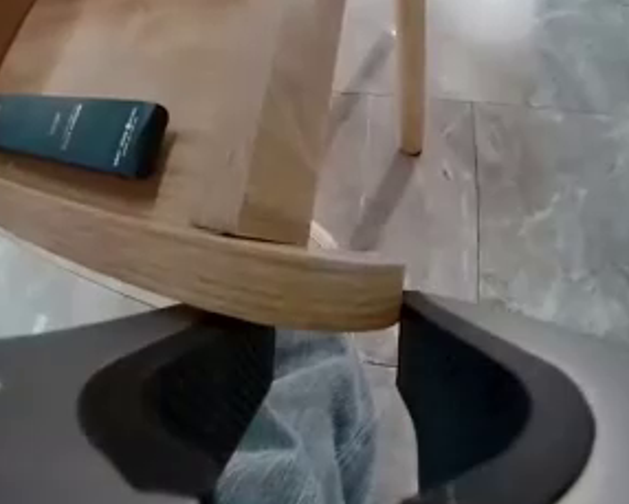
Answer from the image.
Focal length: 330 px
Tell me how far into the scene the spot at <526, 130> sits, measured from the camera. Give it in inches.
16.8 inches.
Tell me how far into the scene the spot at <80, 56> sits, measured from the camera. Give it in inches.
7.6 inches.
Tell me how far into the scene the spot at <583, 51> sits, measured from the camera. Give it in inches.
17.1 inches.
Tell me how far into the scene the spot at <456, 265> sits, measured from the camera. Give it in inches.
16.1 inches.
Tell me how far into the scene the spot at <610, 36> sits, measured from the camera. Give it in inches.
16.9 inches.
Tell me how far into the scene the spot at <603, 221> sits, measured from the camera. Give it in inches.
14.9 inches.
